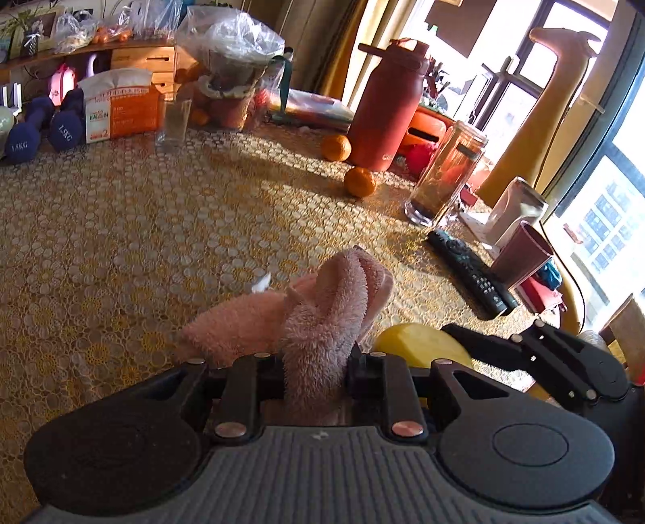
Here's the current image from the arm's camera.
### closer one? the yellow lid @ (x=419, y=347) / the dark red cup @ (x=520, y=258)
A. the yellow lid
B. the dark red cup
A.

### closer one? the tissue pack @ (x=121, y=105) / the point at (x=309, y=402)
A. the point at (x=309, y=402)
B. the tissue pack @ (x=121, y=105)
A.

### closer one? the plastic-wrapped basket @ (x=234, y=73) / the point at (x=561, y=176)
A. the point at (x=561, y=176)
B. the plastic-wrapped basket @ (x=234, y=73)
B.

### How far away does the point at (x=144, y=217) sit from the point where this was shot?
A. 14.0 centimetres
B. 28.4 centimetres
B.

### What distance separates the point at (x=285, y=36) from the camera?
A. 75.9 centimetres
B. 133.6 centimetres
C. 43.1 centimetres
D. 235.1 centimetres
B.

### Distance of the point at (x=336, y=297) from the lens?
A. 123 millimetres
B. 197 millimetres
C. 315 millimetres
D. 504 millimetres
A.

